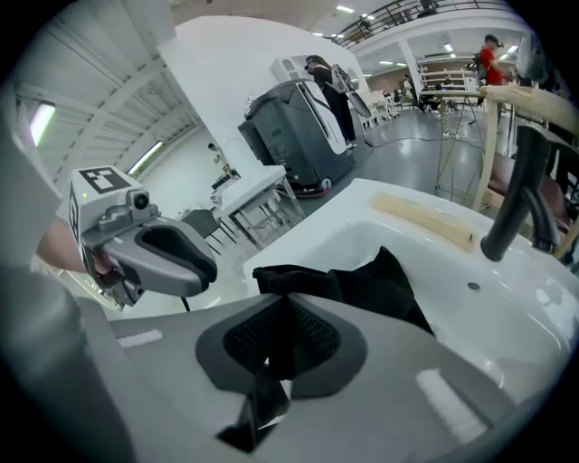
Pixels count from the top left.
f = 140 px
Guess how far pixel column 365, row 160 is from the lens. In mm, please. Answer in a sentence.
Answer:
In camera coordinates, pixel column 365, row 160 has a depth of 1406 mm.
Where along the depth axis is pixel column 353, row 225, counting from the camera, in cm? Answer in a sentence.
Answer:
The camera sees pixel column 353, row 225 at a depth of 28 cm.
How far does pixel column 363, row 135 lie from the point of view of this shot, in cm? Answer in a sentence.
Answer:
Pixel column 363, row 135 lies at roughly 210 cm from the camera.
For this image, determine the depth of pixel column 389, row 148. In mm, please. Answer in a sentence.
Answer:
Pixel column 389, row 148 appears at a camera distance of 1374 mm.
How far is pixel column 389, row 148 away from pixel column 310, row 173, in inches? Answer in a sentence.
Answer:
The vector from pixel column 389, row 148 to pixel column 310, row 173 has a length of 48 in.
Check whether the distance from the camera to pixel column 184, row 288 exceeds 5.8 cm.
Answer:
Yes
